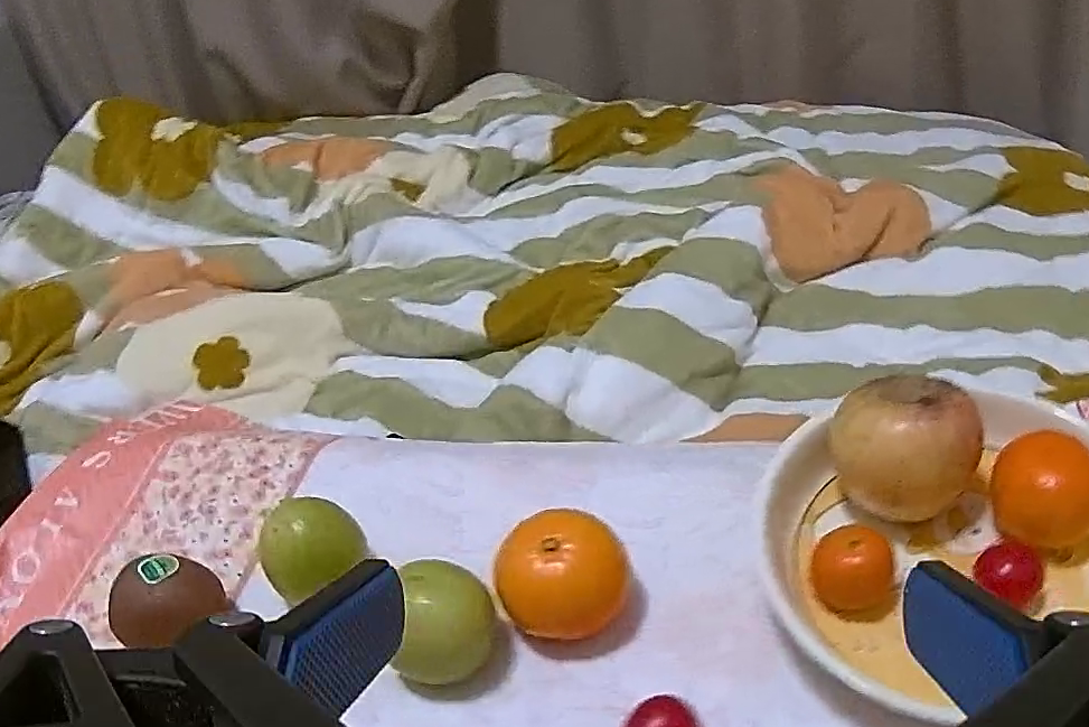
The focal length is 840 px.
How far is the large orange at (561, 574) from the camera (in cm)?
35.1
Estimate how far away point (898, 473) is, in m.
0.350
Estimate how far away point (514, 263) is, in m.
0.959
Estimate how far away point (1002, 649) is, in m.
0.099
